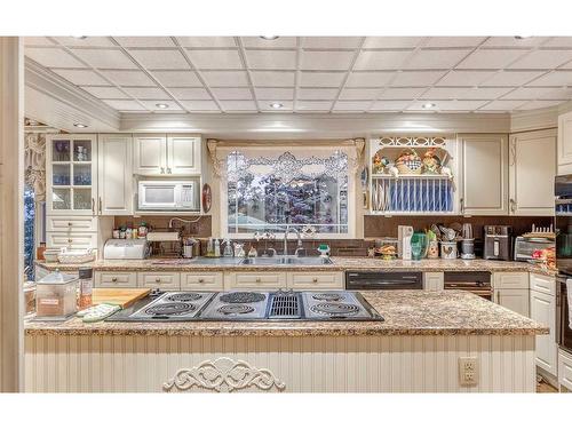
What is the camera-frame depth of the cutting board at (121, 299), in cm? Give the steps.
Edges: (91, 295), (147, 295)
True size parallel to the image plane ≈ 33.4 cm
Apparent size = 147 - 91 = 56 px
Focal length ≈ 370 px
Depth = focal length × true size / apparent size = 370 × 33.4 / 56 = 220.7 cm
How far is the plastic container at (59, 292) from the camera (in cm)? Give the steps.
Edges: (56, 270), (56, 319)
True size parallel to the image plane ≈ 23.8 cm
Apparent size = 319 - 270 = 49 px
Depth = focal length × true size / apparent size = 370 × 23.8 / 49 = 179.7 cm
